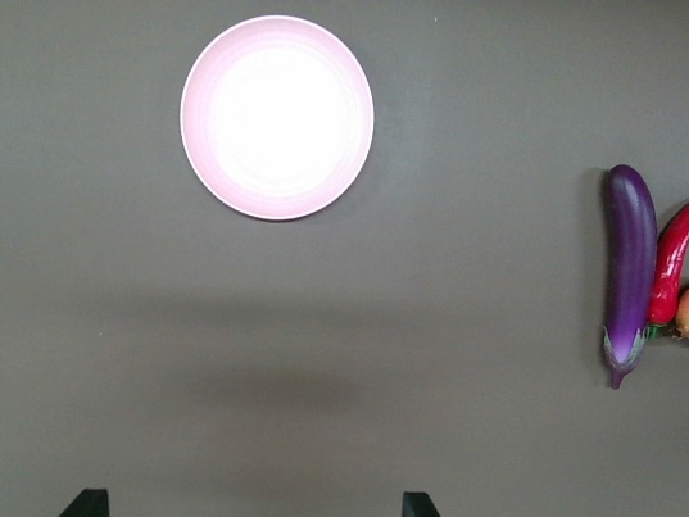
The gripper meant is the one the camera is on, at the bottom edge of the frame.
The distance separating the pink plate at column 277, row 103 from the fingertips is 44.9 cm.
